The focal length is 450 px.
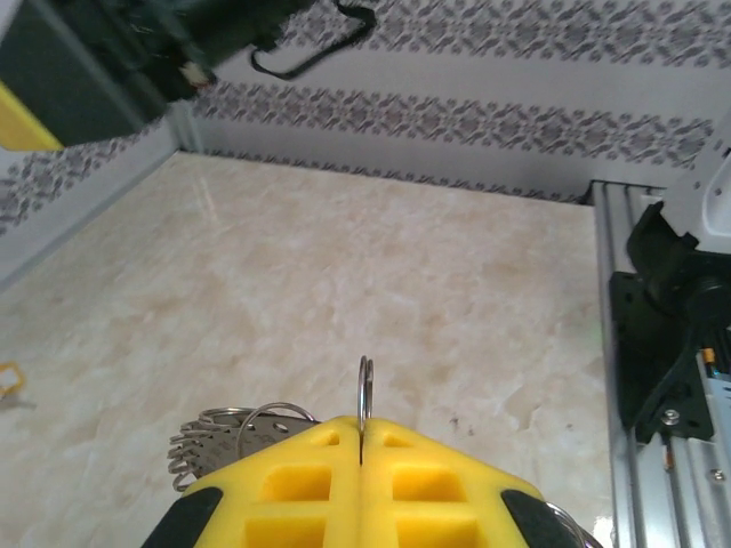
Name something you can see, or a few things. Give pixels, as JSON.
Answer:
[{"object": "limp keyring", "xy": [363, 394]}]

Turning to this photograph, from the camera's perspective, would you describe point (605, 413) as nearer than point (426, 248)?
Yes

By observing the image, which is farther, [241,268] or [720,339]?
[241,268]

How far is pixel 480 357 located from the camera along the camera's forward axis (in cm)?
45.1

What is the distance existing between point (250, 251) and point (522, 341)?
1.163 ft

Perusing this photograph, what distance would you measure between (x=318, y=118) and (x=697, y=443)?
667mm

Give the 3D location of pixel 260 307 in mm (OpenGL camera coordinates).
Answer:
(-112, -34, -519)

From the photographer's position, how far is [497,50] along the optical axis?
600 millimetres

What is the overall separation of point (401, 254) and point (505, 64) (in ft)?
0.985

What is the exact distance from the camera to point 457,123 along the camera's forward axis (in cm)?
68.5

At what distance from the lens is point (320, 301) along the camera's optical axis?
52.2 cm

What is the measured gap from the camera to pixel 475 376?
0.435 m

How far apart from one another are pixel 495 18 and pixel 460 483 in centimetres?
64.7

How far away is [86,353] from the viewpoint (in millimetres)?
484

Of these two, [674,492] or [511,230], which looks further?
[511,230]

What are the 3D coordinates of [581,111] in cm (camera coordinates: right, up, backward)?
(30.8, 22.9, -61.3)

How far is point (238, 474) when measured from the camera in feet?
0.226

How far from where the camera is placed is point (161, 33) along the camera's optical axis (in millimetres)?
191
